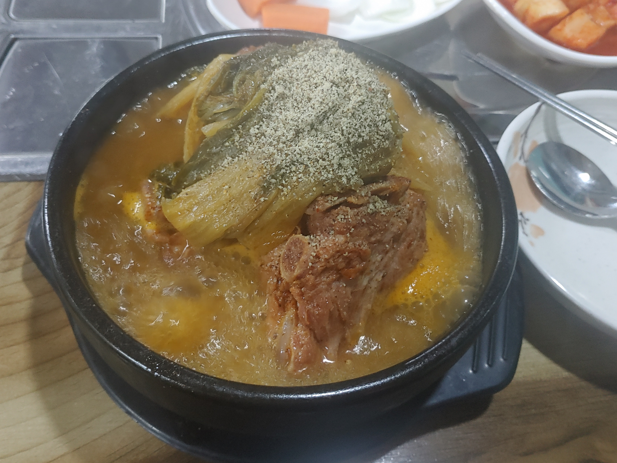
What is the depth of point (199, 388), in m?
0.217
